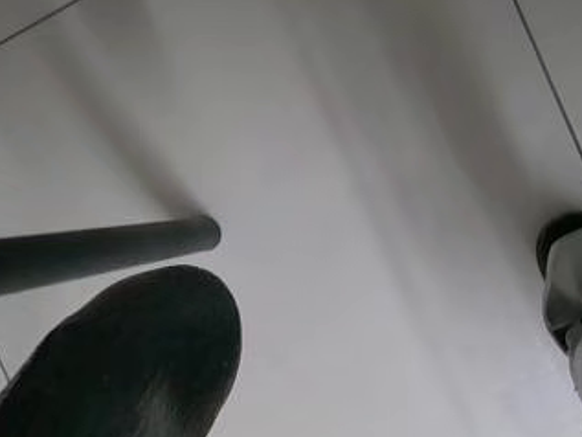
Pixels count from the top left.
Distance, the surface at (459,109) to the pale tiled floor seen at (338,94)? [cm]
about 9.9 cm

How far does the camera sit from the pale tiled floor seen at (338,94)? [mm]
about 613 mm

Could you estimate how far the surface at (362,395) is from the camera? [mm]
about 632 mm

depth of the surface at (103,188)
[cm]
about 65.8 cm

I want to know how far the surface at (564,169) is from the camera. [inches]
about 22.5 in

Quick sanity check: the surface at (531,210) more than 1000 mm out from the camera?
nope

